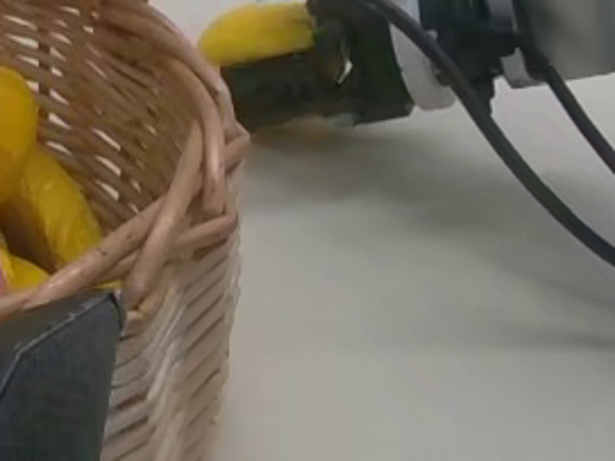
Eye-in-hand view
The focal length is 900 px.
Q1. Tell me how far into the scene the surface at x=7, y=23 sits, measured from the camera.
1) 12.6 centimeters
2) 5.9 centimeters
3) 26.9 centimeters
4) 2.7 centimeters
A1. 3) 26.9 centimeters

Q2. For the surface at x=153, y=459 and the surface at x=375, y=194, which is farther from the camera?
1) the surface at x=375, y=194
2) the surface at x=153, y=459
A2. 1) the surface at x=375, y=194

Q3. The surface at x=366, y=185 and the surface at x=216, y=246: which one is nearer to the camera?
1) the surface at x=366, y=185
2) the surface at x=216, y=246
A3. 2) the surface at x=216, y=246

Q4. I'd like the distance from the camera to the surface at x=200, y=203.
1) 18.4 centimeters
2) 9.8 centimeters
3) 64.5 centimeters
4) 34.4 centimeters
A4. 1) 18.4 centimeters

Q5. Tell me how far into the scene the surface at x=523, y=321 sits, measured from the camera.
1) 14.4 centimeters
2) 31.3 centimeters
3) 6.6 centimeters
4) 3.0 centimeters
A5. 2) 31.3 centimeters

